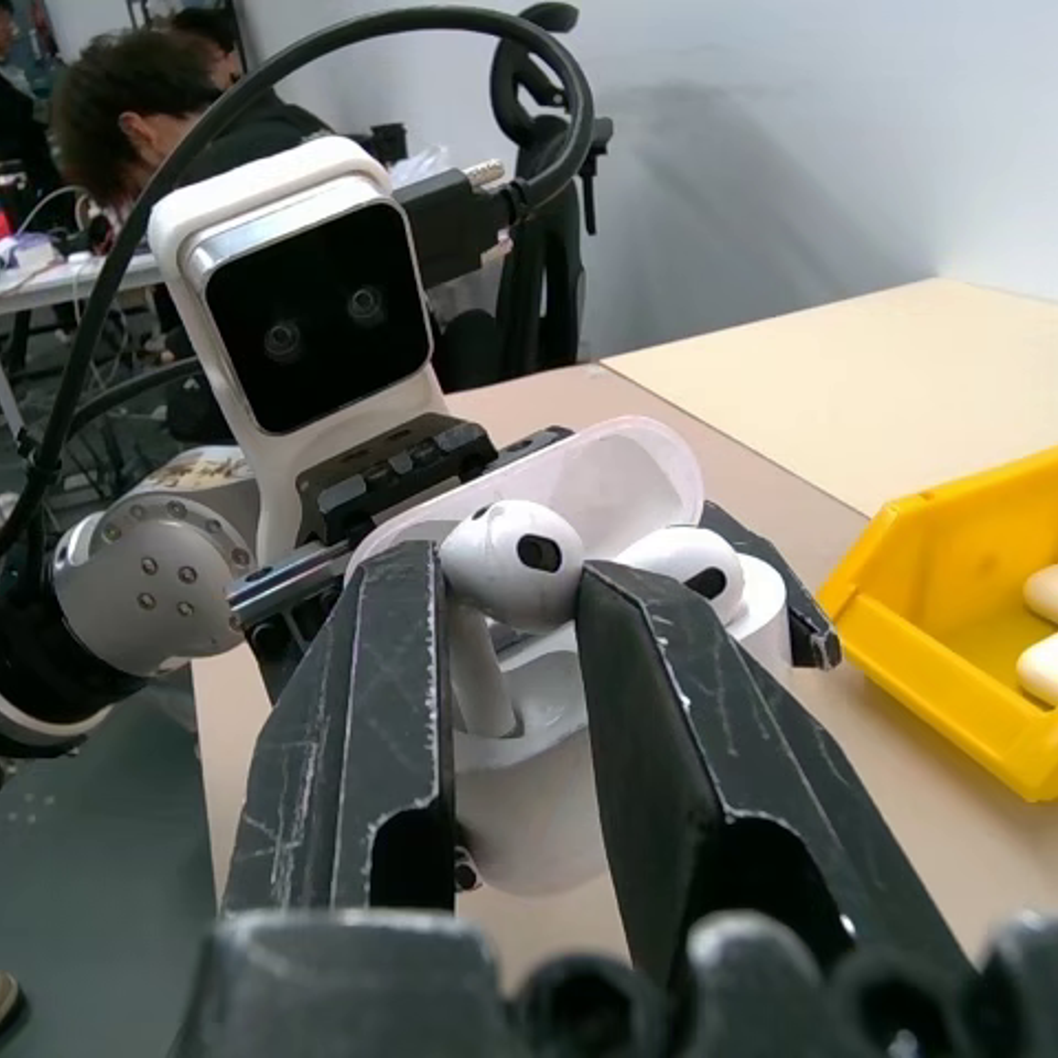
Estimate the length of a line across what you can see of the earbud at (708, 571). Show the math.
Real size ≈ 1.4 cm
Endpoints: (647, 535), (742, 592)
Size in pixels = √((742 - 647)² + (592 - 535)²) = 111 px
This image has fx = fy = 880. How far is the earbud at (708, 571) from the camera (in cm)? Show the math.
Depth = focal length · real size / size in pixels = 880 · 1.4 / 111 = 11.1 cm
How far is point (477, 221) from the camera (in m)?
0.182
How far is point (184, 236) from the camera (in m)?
0.156
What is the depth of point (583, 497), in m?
0.136
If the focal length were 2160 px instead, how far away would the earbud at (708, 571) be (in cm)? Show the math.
Depth = focal length · real size / size in pixels = 2160 · 1.4 / 111 = 27.2 cm
